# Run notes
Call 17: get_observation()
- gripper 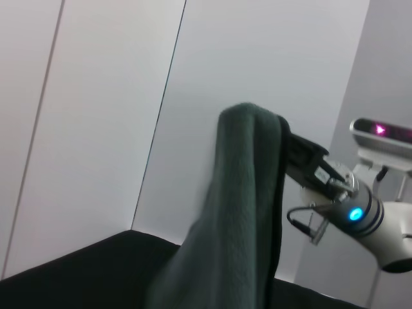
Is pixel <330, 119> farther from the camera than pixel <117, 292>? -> Yes.
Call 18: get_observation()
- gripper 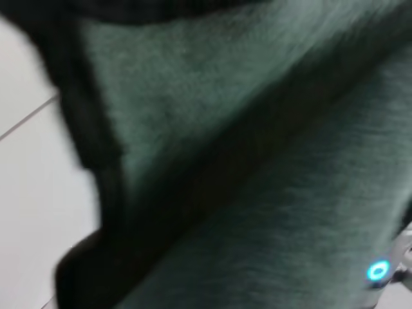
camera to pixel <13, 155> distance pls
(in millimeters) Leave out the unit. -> 504
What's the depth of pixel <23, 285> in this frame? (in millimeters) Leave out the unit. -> 670
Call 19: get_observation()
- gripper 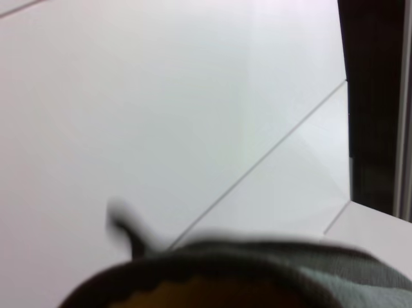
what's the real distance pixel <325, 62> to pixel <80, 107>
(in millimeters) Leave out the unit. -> 530
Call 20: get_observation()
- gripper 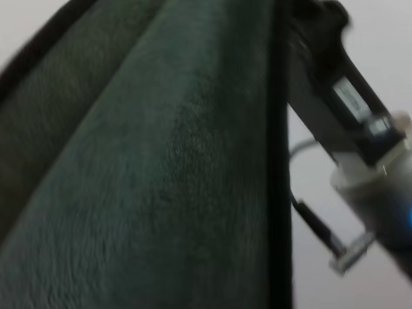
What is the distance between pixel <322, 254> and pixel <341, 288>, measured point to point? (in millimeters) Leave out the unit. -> 53
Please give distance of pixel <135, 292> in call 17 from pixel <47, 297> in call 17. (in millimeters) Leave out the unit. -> 140
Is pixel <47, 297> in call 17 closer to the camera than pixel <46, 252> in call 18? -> Yes.
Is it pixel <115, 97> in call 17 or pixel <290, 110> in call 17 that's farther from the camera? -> pixel <290, 110> in call 17
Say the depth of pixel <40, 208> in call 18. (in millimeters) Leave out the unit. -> 598
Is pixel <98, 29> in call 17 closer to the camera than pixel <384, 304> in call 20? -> Yes.
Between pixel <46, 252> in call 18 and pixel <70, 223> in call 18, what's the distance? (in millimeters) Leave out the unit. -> 63
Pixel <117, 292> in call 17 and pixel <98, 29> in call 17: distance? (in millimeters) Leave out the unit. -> 412
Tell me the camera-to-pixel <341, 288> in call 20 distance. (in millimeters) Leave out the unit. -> 786
